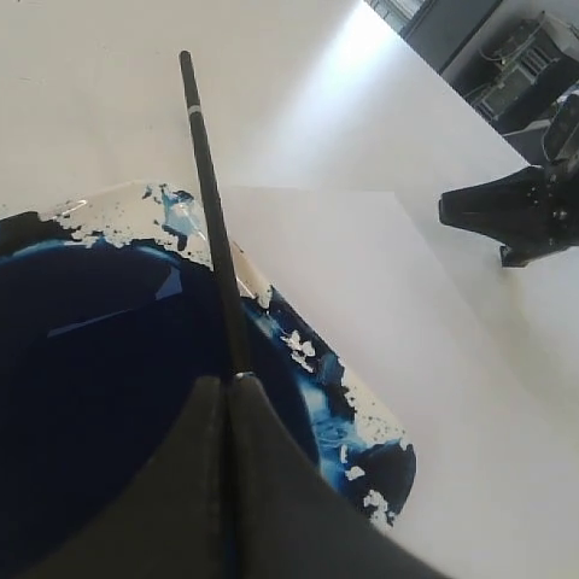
Estimate how much forward motion is left before the fingertips draw even with the brush at (210, 194). ~284 mm
To get my fingers lined up with the brush at (210, 194), which way and how far do I move sideways? 8 mm left
